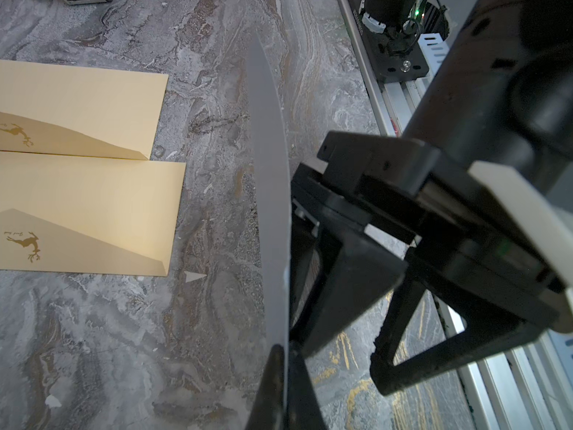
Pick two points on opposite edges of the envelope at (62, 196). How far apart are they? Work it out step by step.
Actual size ≈ 10.9 cm
Edges: (58, 271), (65, 156)
Size in pixels = sqrt((65 - 58)^2 + (271 - 156)^2) = 115 px
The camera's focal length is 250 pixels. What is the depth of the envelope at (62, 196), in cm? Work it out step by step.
Depth = focal length * actual size / size in pixels = 250 * 10.9 / 115 = 23.7 cm
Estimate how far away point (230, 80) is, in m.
0.295
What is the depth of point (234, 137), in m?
0.272
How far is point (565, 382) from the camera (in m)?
0.219
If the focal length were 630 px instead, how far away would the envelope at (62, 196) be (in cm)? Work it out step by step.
Depth = focal length * actual size / size in pixels = 630 * 10.9 / 115 = 59.7 cm
